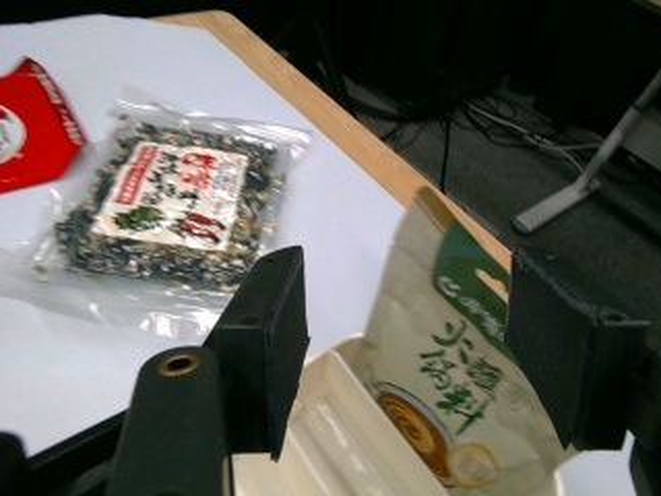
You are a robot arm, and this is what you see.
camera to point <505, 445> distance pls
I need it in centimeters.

21.3 centimeters

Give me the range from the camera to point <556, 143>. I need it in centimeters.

181.6 centimeters

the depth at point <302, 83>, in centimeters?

58.8 centimeters

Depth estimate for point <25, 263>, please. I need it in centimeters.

34.5 centimeters

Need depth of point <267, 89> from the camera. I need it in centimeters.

54.3 centimeters

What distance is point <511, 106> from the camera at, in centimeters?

197.1 centimeters

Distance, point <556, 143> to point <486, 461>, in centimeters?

189.9 centimeters

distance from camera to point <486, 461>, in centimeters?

22.3 centimeters

